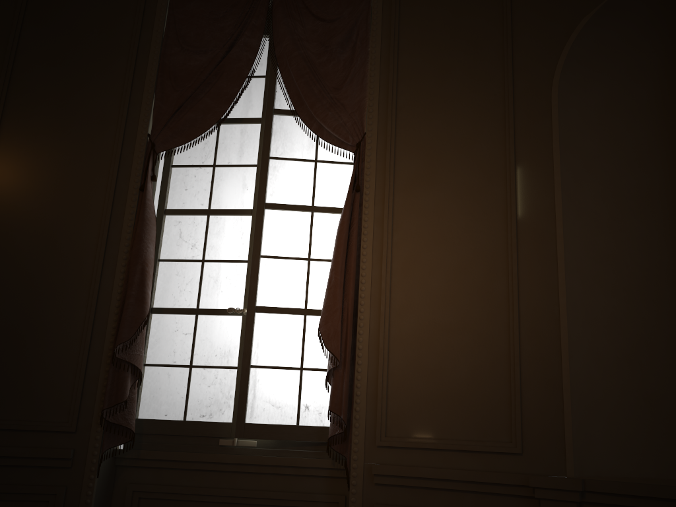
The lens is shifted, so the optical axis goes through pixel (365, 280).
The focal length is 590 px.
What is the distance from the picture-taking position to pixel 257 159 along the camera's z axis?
12.0 ft

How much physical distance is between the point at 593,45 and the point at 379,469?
7.74 feet

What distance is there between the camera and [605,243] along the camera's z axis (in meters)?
2.84

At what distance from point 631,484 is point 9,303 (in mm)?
3106

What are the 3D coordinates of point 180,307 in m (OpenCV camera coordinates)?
(-1.09, 0.16, 3.45)

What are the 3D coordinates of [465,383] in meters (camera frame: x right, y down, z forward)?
(0.47, 0.49, 2.76)

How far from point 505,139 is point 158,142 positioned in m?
2.00

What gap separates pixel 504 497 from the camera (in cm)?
255

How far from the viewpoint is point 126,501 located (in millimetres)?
3169

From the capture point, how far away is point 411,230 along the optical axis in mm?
3079

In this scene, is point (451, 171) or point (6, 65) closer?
point (451, 171)

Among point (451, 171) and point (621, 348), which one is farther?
point (451, 171)

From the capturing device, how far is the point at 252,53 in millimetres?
3622

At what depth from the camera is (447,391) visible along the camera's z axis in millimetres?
2788

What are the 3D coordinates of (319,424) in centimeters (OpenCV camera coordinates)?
(-24, 78, 316)

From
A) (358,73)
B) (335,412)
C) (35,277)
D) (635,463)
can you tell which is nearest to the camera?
(635,463)

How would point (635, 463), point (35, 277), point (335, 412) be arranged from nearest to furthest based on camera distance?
point (635, 463) → point (335, 412) → point (35, 277)

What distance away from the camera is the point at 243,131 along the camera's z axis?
3716mm

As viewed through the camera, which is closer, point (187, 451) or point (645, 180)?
point (645, 180)

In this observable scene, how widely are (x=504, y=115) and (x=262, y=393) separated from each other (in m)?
1.94

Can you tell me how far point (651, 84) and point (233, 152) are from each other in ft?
7.88

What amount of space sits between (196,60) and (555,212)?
7.63 feet

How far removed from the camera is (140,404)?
10.9ft
